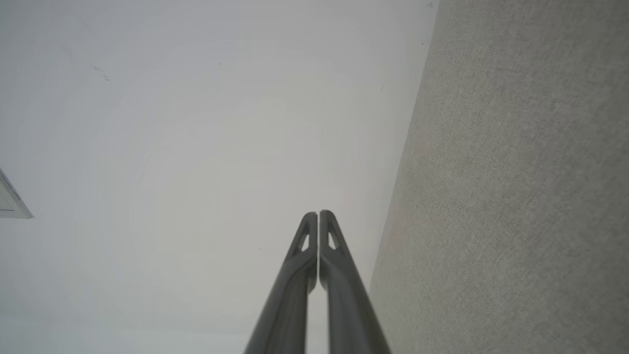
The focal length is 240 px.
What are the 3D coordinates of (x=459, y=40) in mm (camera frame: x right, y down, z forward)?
(154, -146, 252)

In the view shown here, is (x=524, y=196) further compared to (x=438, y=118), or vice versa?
(x=438, y=118)

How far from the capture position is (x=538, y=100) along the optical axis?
6.01 inches

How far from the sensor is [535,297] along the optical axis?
0.493 feet

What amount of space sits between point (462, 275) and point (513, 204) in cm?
8.8

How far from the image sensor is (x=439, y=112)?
28.6cm

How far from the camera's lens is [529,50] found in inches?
6.31

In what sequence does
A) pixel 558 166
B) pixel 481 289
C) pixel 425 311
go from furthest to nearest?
pixel 425 311, pixel 481 289, pixel 558 166

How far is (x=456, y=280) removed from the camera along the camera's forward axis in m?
0.23

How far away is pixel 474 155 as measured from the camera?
8.45 inches

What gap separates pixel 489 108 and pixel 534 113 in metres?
0.04

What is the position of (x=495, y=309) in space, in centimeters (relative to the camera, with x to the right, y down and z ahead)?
(13.9, 10.0, 18.2)

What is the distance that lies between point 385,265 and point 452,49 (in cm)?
37.1

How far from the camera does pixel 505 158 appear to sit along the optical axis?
17.8 cm

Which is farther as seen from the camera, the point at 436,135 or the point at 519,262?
the point at 436,135

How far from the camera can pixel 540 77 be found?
5.97 inches

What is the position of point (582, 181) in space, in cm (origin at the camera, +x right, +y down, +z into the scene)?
(14.5, 0.2, 12.5)

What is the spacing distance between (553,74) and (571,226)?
3.58 inches

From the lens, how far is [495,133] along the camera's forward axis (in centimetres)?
18.9

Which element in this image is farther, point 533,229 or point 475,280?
point 475,280

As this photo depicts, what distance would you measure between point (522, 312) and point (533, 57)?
0.17 m

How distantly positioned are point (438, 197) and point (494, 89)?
124mm

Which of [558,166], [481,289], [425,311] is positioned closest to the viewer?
[558,166]
